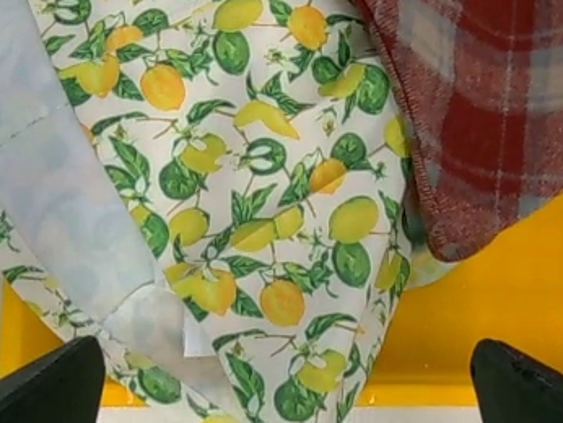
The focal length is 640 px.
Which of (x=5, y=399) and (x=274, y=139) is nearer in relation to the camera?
(x=5, y=399)

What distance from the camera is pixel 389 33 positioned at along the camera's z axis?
30.5 cm

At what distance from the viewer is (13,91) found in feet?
1.07

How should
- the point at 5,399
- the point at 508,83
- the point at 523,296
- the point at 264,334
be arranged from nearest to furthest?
the point at 5,399, the point at 264,334, the point at 508,83, the point at 523,296

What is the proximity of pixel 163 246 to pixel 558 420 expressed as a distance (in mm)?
239

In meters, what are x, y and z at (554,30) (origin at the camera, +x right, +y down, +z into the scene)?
(0.151, -0.100, 0.354)

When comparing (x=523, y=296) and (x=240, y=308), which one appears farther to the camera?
(x=523, y=296)

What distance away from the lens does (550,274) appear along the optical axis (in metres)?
0.42

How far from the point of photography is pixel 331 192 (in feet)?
0.99

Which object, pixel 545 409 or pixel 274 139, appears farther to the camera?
pixel 274 139

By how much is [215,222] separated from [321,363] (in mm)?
86

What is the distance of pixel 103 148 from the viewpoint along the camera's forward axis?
0.32m

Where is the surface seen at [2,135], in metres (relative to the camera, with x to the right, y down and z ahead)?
(-0.139, -0.037, 0.324)

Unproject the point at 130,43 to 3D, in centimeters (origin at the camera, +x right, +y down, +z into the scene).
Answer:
(-7.4, -8.3, 32.3)

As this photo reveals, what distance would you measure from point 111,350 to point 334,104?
0.534ft

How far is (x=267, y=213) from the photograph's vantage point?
312 mm

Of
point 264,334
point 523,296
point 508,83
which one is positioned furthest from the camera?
point 523,296

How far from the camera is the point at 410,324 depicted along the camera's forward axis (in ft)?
1.30

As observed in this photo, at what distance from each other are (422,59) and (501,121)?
2.27 inches

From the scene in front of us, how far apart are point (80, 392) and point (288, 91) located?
203 millimetres

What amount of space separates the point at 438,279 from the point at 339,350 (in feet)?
0.46

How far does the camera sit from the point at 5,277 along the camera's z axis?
309 mm

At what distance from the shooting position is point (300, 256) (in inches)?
11.98
